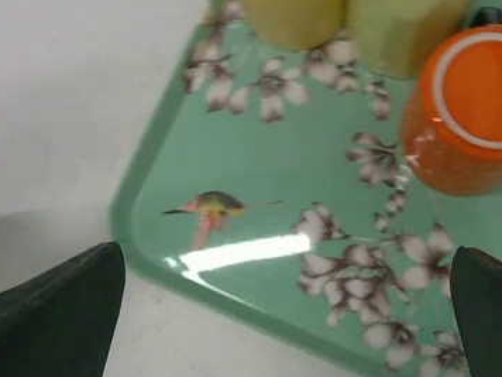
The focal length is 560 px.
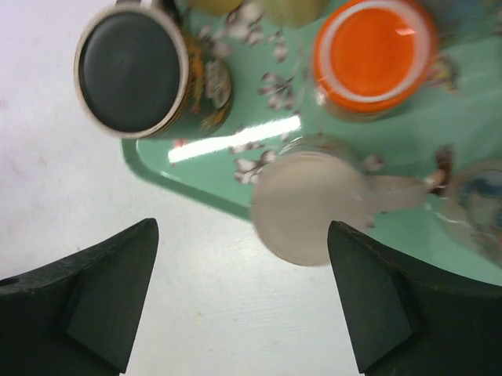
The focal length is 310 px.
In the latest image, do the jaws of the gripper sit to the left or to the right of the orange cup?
left
